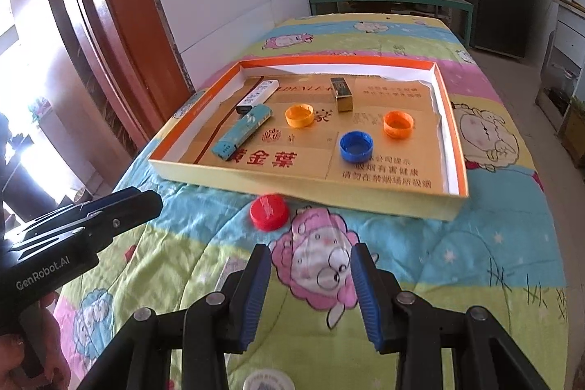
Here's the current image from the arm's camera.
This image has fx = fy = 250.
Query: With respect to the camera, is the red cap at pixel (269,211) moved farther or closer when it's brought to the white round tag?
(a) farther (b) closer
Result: b
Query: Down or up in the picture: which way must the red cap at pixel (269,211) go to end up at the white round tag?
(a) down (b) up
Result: a
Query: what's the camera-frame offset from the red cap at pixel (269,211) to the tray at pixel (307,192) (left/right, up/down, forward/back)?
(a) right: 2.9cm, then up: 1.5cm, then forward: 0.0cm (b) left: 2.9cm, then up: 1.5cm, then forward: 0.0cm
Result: a
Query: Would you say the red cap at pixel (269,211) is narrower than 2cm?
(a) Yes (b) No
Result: b
